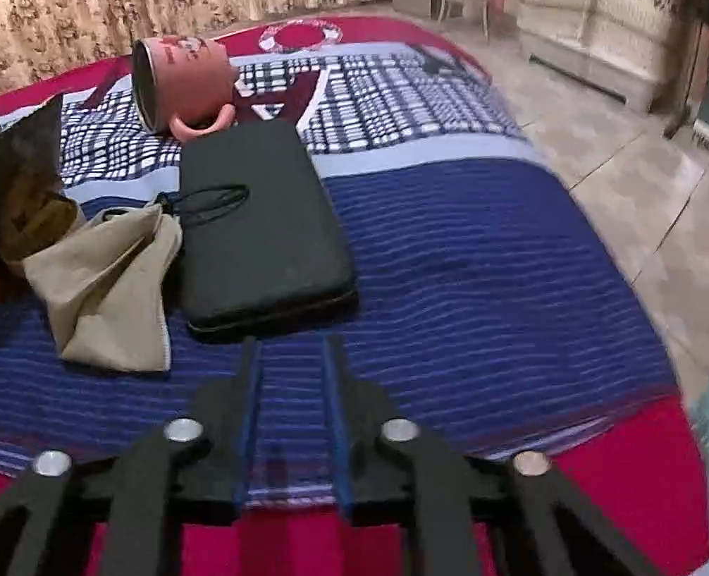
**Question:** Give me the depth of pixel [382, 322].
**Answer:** It's 189 mm away.

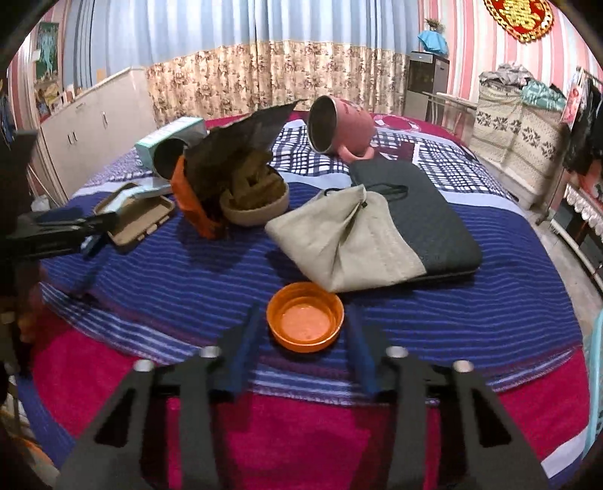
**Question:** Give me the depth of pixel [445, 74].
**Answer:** It's 1651 mm away.

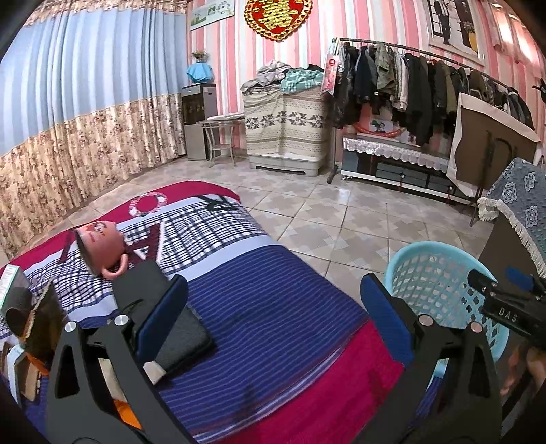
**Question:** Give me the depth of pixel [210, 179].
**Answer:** It's 1997 mm away.

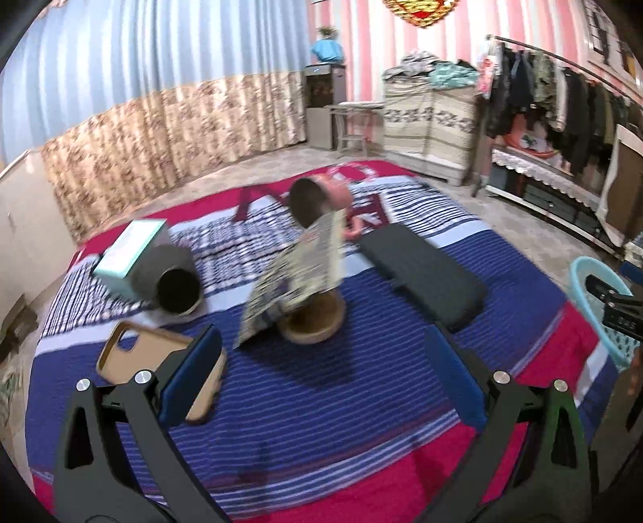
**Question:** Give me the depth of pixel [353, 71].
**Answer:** It's 2202 mm away.

